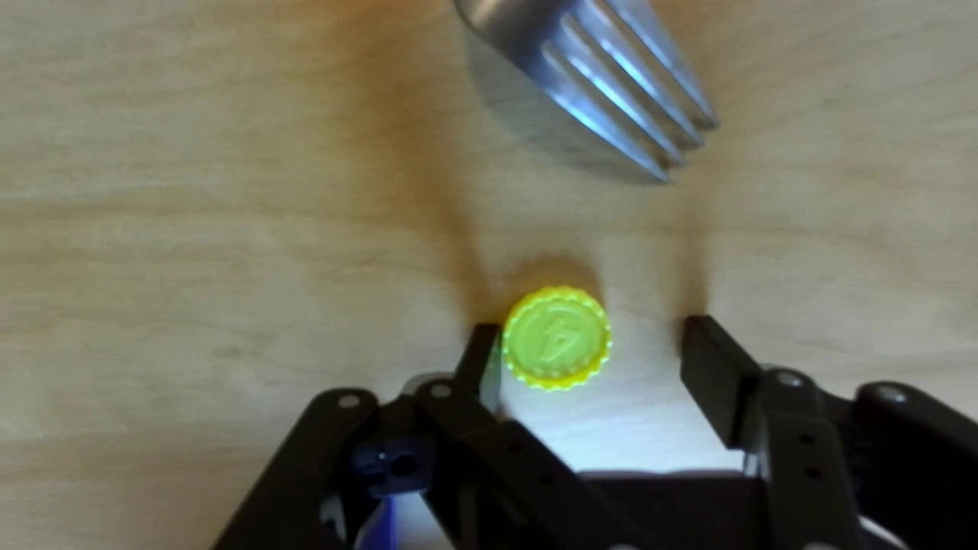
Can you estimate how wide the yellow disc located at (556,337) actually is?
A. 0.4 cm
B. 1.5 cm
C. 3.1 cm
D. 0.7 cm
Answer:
C.
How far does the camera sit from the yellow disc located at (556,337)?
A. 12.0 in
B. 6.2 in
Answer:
B.
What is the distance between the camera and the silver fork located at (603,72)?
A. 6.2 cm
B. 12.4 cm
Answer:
B.
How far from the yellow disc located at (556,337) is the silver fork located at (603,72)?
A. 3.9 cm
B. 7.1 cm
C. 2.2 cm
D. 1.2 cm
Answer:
B.
